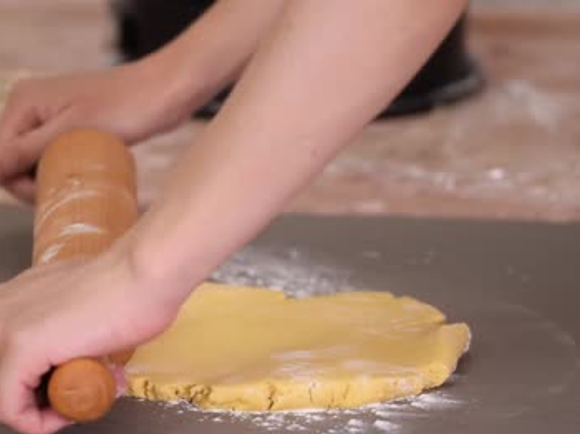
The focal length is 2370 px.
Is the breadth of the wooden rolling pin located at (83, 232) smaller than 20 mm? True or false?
false
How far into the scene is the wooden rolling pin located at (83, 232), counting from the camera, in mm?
1236 mm
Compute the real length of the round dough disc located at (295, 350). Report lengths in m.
0.176 m
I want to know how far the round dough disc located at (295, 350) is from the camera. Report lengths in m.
1.231 m
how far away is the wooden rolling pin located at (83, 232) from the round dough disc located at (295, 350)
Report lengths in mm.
126 mm
